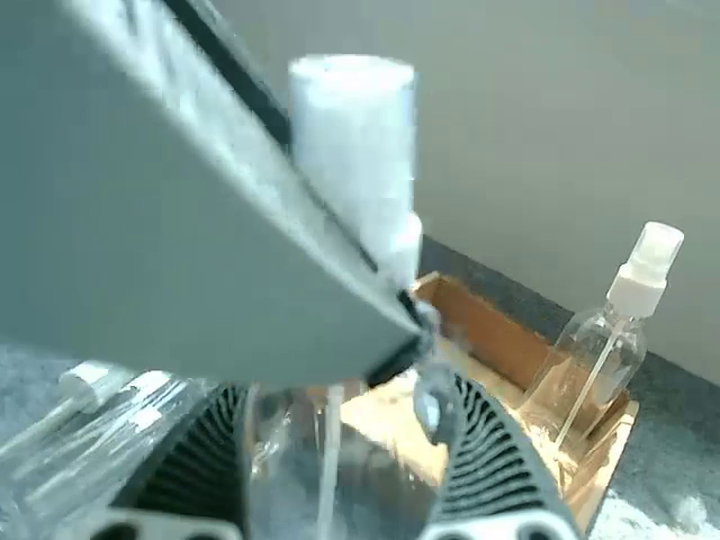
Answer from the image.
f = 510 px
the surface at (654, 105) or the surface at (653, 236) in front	surface at (653, 236)
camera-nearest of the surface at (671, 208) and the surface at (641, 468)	surface at (641, 468)
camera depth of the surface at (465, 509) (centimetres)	8
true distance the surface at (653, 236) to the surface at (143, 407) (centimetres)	26
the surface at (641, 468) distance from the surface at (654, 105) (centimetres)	25
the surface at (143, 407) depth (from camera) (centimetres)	25
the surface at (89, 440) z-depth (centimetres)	23
